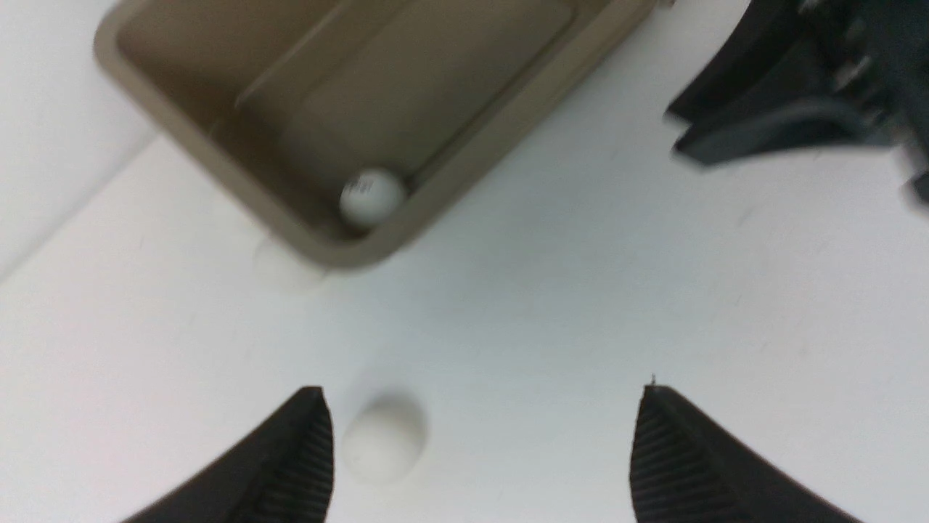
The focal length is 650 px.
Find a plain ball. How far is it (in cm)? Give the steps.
Location: (372, 198)
Edges: (345, 219), (396, 176)
Size in the image = √((396 - 345)² + (219 - 176)²) = 67 px
Physical size ≈ 4.0 cm
Depth = focal length × physical size / size in the image = 650 × 4.0 / 67 = 38.8 cm
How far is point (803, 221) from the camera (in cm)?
36.9
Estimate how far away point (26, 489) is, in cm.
38.6
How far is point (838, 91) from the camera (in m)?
0.21
